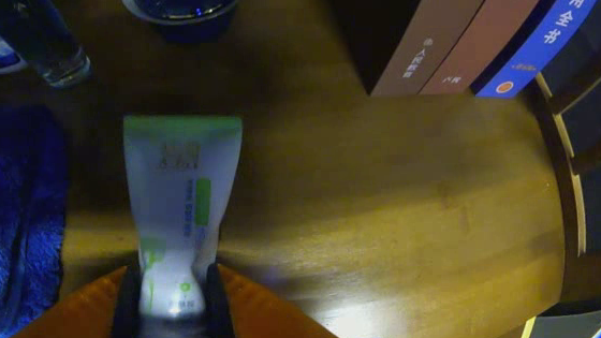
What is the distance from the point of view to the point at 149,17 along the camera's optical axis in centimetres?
15.8

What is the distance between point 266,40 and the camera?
0.217 m

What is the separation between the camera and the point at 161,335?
11.1 centimetres

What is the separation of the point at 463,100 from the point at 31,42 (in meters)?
0.270

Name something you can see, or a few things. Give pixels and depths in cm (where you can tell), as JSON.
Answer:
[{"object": "white squeeze tube", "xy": [179, 206]}, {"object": "wooden bench", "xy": [402, 217], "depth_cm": 19.1}]

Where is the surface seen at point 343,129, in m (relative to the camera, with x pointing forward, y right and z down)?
(0.203, 0.026, -0.025)

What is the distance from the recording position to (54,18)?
0.135m

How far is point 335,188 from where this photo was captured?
0.191 meters

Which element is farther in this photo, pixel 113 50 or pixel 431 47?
pixel 113 50

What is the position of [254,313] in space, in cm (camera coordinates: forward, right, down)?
(10.8, -1.1, 5.5)

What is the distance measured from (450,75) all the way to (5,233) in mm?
250

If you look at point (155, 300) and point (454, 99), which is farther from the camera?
point (454, 99)

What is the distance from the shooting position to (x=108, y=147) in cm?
17.9

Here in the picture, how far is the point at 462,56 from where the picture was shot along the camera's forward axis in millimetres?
170

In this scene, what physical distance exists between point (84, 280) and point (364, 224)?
0.502 feet

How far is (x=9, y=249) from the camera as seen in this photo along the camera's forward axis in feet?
0.361

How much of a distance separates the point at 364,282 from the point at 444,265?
0.169 feet

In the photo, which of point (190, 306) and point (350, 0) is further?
point (350, 0)
